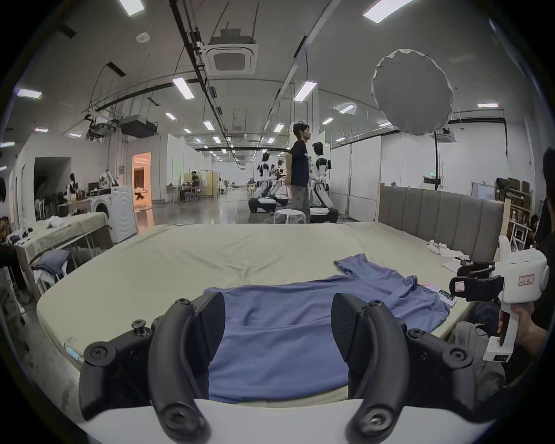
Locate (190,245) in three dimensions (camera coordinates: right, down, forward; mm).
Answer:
(-438, 115, 746)

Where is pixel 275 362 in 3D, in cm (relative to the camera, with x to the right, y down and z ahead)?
(-0.3, 23.9, 21.4)

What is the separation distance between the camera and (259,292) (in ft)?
1.395

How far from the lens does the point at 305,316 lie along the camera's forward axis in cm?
33.9

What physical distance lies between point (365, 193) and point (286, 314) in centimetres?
334.5

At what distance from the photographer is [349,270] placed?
1.788 ft

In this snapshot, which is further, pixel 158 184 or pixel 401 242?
pixel 158 184

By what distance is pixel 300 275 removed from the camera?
1.748ft

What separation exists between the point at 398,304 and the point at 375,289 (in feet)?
0.328

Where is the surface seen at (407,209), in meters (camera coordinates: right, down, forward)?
(0.995, -0.102, 1.004)

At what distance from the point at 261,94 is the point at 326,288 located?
829.7cm

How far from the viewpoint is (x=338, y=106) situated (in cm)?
661.4

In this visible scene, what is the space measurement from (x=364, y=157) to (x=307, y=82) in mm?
2436

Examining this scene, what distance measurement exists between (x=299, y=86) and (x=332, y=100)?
203.1cm

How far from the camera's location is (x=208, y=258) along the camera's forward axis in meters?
0.630

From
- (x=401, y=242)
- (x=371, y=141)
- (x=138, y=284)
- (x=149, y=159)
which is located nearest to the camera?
(x=138, y=284)

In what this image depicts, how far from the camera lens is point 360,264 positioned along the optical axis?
58.2cm

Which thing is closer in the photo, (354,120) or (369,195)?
(369,195)

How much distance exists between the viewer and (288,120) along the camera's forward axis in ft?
22.777

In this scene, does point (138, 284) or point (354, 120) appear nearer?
point (138, 284)

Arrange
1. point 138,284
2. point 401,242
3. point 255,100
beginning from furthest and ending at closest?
1. point 255,100
2. point 401,242
3. point 138,284

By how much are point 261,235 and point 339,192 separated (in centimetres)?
363.4

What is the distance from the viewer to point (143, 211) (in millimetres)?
4459
